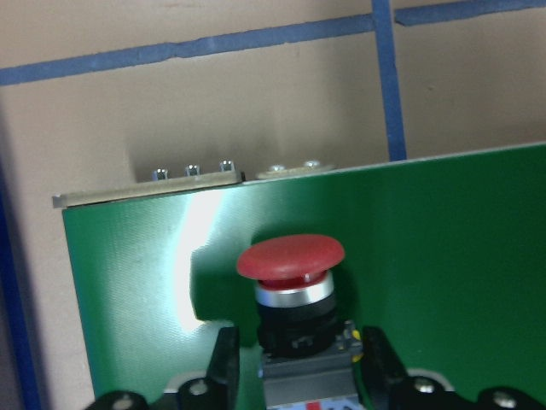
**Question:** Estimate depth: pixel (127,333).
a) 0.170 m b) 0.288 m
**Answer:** a) 0.170 m

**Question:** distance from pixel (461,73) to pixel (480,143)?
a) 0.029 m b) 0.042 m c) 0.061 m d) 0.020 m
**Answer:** b) 0.042 m

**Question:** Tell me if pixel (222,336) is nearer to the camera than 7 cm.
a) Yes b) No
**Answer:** b) No

